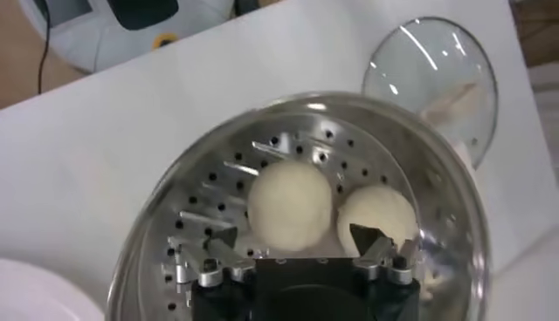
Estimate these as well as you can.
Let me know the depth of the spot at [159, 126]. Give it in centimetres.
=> It's 37 centimetres away.
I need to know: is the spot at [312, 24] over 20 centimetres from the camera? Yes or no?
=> Yes.
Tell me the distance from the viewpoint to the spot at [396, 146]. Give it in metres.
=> Approximately 0.28 metres.
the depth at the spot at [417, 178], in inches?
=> Its depth is about 11 inches.
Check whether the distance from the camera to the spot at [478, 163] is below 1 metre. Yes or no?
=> Yes.
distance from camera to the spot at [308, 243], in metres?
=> Close to 0.23 metres.
